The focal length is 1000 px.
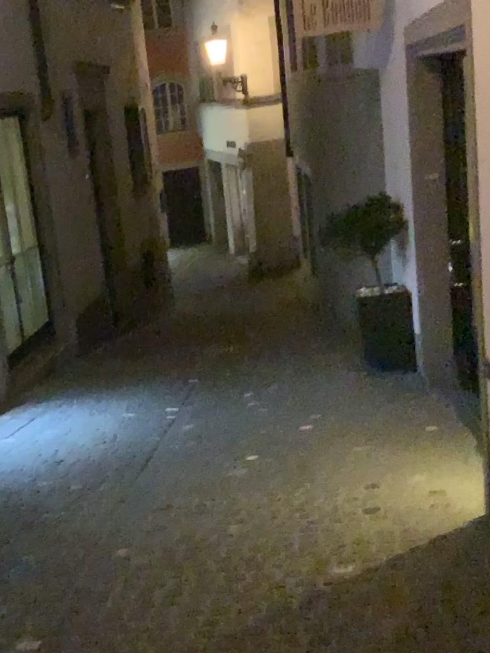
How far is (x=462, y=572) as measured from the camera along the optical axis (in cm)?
384

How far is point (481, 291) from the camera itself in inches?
157

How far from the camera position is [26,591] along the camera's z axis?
412 cm

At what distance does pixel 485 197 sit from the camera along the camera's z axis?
3.67m

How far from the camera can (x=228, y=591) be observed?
3940mm

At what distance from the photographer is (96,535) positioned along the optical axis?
4758 millimetres

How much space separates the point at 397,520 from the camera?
440 centimetres

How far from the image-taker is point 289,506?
476cm

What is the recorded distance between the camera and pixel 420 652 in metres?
3.27
